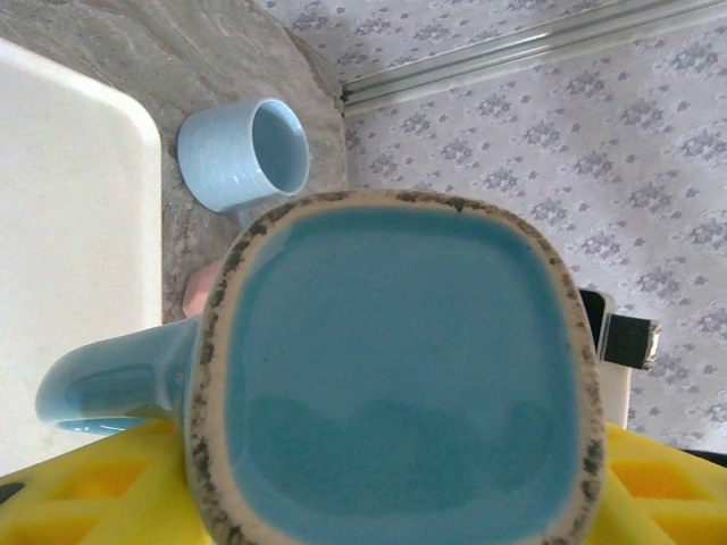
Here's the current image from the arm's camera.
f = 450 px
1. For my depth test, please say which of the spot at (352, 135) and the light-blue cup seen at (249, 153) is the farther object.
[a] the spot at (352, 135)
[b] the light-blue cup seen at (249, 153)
[a]
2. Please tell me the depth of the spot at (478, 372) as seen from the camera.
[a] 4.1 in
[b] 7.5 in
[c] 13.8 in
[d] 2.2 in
[d]
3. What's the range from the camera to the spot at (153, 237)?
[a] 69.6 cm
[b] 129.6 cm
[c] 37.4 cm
[c]
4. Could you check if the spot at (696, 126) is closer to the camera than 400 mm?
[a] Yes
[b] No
[b]
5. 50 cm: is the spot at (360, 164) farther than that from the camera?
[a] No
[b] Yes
[b]
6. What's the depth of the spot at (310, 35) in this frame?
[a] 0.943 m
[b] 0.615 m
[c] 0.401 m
[b]
